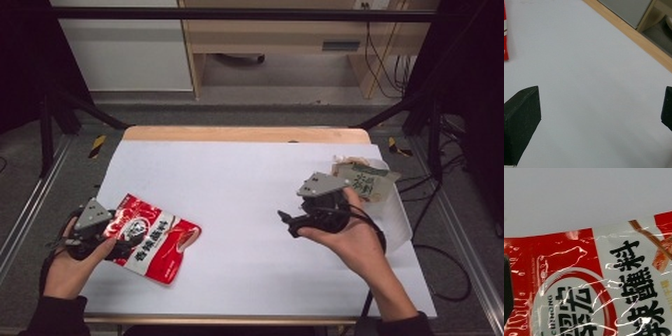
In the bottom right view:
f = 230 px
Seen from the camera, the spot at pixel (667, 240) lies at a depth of 191 mm.
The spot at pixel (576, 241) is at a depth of 209 mm.
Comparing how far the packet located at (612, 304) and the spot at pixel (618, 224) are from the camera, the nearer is the packet located at (612, 304).
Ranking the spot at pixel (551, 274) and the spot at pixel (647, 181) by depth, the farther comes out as the spot at pixel (647, 181).
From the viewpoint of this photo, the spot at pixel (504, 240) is 202 mm away.
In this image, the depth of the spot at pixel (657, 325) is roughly 163 mm.
